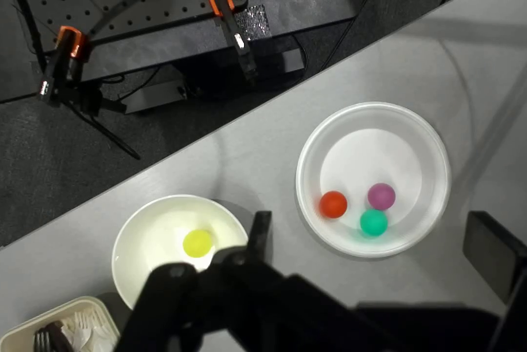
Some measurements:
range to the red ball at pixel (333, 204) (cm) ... 50.9
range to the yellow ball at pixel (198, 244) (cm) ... 49.6
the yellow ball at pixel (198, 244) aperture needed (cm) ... 4.0
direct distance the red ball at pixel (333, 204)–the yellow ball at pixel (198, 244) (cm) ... 19.6
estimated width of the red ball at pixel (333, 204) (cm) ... 4.2
